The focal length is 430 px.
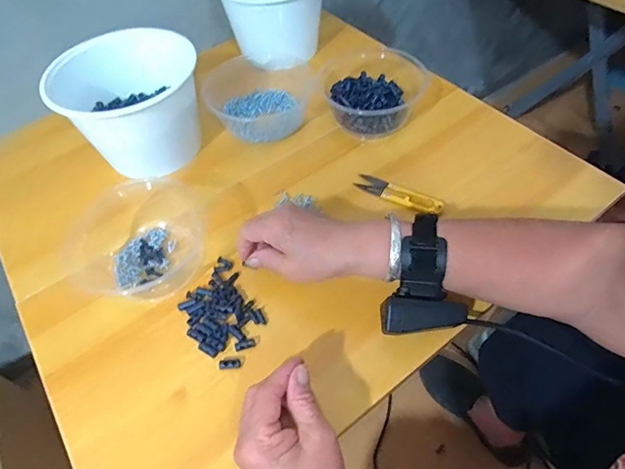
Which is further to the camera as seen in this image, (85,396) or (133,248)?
(133,248)

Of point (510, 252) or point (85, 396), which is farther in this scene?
point (85, 396)

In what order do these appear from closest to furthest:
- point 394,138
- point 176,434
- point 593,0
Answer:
point 176,434, point 394,138, point 593,0

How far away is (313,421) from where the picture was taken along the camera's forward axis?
29.5cm

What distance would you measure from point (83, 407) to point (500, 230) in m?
0.372

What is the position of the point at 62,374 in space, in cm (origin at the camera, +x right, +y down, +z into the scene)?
(-22.4, 12.5, 39.3)

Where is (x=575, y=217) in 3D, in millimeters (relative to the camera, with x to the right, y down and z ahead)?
(268, -17, 433)

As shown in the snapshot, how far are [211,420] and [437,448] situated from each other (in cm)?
52.7

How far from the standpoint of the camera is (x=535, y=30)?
3.242ft

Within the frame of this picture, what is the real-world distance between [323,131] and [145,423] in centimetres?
37.5

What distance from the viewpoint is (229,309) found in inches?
16.03

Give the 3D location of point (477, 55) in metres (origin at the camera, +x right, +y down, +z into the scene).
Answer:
(0.382, -0.415, 0.992)

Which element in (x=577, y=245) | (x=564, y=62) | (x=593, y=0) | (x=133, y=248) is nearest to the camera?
(x=577, y=245)

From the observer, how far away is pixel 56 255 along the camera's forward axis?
0.455m

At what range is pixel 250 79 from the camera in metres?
0.655

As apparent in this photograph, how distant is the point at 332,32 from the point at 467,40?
1.414ft

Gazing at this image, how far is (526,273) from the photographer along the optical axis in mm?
324

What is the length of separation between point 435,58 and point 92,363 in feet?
2.976

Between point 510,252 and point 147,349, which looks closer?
point 510,252

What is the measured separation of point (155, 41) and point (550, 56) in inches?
37.72

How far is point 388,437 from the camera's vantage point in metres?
0.754

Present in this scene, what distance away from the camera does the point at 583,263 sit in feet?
0.998

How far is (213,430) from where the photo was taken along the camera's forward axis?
1.158ft
